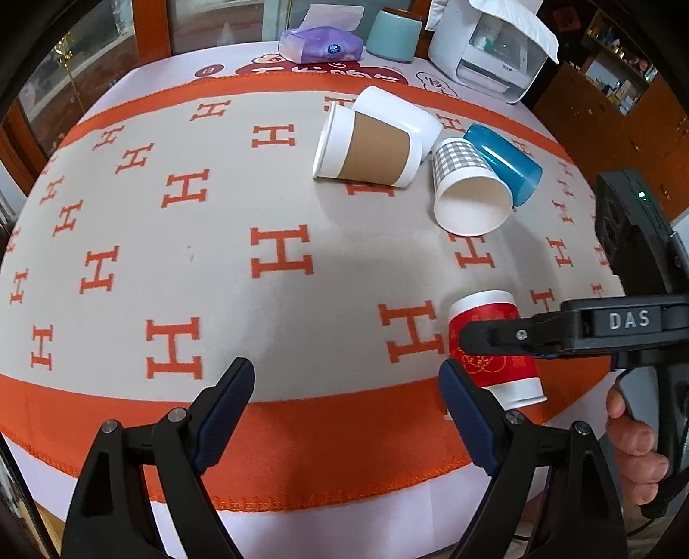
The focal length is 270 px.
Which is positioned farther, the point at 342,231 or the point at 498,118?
the point at 498,118

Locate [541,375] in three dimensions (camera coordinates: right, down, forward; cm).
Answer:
(19.4, 8.2, 19.7)

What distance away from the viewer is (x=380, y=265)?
0.679 ft

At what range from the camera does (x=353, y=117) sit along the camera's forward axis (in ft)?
0.59

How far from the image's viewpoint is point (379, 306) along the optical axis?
0.636ft

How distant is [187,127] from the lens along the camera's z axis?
237 mm

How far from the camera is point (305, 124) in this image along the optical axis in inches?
10.32

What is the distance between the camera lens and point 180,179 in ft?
0.68

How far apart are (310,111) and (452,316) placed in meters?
0.29

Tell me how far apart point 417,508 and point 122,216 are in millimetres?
356

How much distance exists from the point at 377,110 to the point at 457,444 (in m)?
0.31

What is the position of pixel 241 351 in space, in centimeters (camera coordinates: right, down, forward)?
(-6.7, 4.0, 16.5)

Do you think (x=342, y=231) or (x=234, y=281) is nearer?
(x=234, y=281)

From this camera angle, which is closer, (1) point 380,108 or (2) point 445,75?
(1) point 380,108

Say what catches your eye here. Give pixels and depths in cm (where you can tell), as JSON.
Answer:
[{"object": "teal container", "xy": [394, 34]}, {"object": "tissue pack", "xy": [321, 44]}, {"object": "cloth", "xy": [172, 257], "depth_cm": 17.8}, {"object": "white appliance", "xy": [486, 47]}]

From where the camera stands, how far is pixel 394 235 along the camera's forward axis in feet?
0.72

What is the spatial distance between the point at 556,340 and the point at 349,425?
0.434 ft

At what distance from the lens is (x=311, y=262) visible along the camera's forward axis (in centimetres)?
19.8
